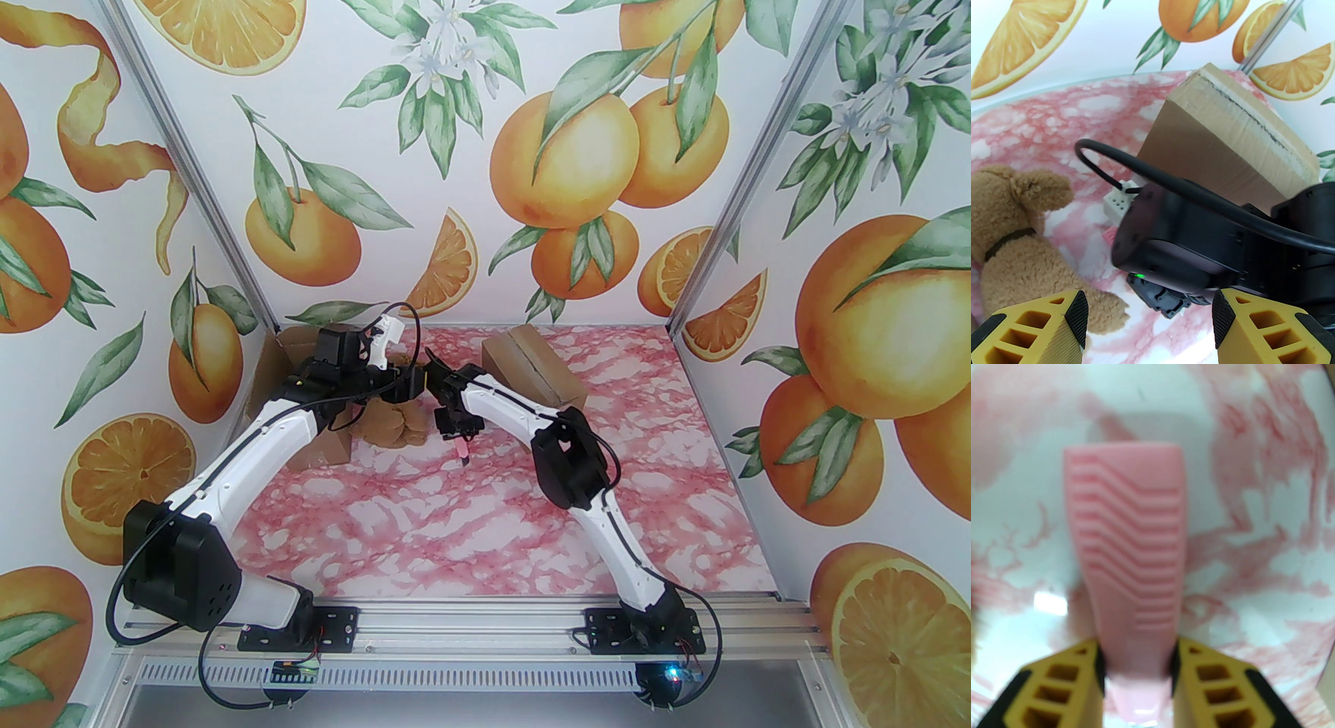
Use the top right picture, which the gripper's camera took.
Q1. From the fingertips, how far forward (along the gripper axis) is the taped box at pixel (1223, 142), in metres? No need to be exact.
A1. 0.17

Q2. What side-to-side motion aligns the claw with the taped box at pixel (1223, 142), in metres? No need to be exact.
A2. 0.09 right

